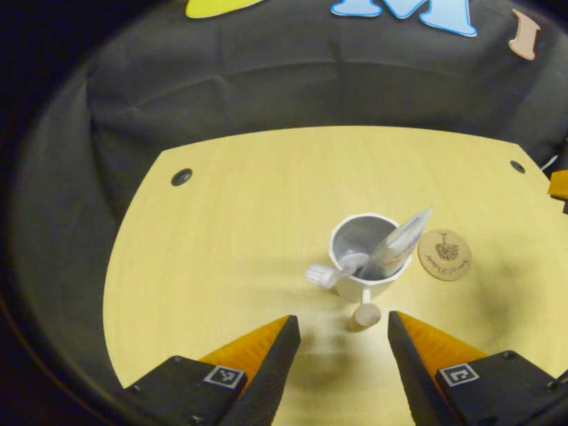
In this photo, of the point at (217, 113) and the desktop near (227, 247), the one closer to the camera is the desktop near (227, 247).
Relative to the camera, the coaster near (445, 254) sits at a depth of 28 cm.
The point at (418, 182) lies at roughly 39 cm from the camera.
